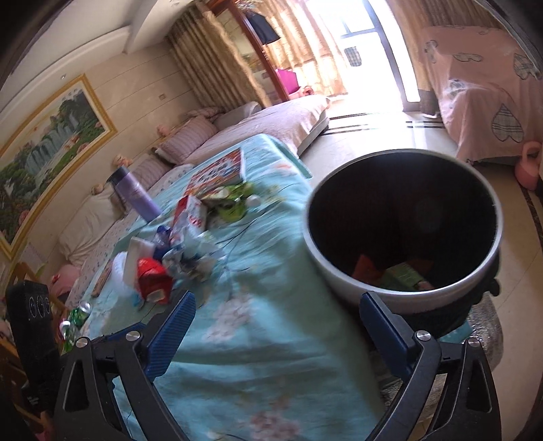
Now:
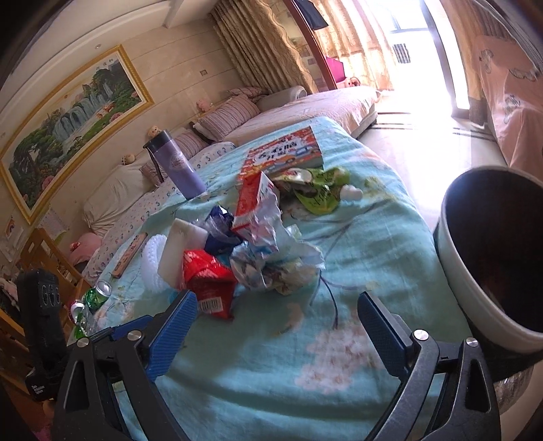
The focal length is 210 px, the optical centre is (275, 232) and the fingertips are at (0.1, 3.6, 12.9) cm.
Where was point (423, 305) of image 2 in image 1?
[286, 276]
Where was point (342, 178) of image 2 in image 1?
[249, 190]
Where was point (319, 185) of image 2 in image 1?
[233, 198]
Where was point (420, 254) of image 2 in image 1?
[287, 239]
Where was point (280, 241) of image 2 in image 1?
[189, 242]
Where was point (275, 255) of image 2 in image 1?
[187, 253]
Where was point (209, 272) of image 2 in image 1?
[153, 271]
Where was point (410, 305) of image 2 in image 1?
[277, 277]
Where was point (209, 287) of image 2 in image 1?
[155, 282]
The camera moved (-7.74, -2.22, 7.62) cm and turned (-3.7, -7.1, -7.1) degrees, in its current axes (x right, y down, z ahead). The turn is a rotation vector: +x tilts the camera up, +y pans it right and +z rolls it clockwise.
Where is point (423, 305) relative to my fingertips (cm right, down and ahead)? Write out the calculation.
Same point in image 1: (286, 276)
Lens distortion: too large to triangulate
Estimated depth ≈ 11.6 cm
Right of the camera ≈ 10.6 cm
Down from the camera ≈ 5.2 cm
Offset = (right, down, depth) − fingertips = (10.6, 5.2, 11.6) − (0.1, 3.6, 12.9) = (10.5, 1.6, -1.3) cm
Between the fingers? no
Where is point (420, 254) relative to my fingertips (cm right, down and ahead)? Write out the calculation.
Same point in image 1: (287, 239)
Lens distortion: too large to triangulate
Estimated depth ≈ 14.1 cm
Right of the camera ≈ 11.8 cm
Down from the camera ≈ 1.8 cm
Offset = (right, down, depth) − fingertips = (11.8, 1.8, 14.1) − (0.1, 3.6, 12.9) = (11.7, -1.8, 1.2) cm
Between the fingers? no
